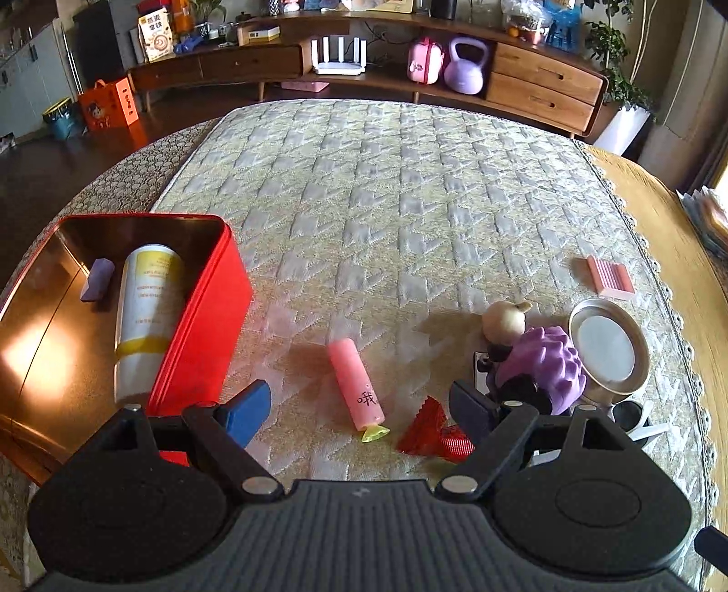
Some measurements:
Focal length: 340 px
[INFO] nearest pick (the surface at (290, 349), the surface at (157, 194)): The surface at (290, 349)
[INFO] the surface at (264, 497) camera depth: 5.6cm
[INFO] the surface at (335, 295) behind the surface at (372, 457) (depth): 6.1cm
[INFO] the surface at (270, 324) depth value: 21.7cm
